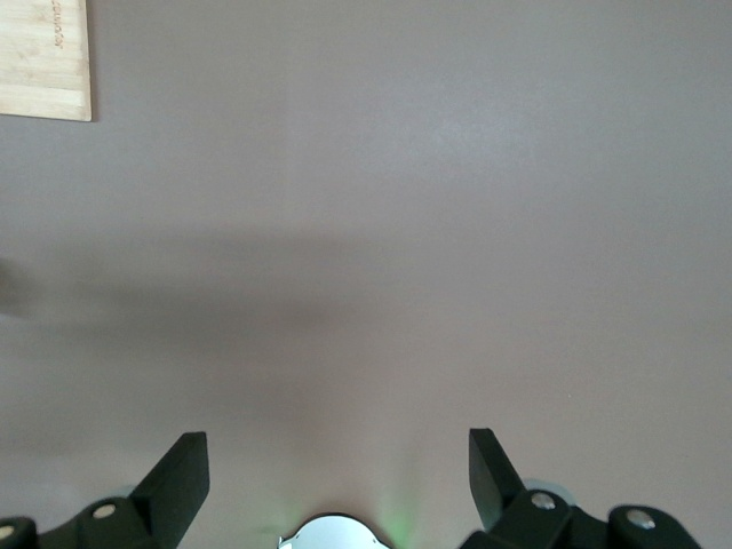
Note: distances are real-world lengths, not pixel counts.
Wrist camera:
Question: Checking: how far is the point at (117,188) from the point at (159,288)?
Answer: ~0.149 metres

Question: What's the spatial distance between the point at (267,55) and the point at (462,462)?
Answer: ~0.650 metres

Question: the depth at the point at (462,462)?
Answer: ~0.691 metres

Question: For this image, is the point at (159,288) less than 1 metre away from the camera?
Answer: Yes

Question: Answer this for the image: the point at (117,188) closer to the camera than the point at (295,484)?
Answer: Yes

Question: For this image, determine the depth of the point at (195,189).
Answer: ~0.601 metres

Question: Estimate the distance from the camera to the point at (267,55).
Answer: ~0.560 metres

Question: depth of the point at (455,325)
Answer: ~0.639 metres

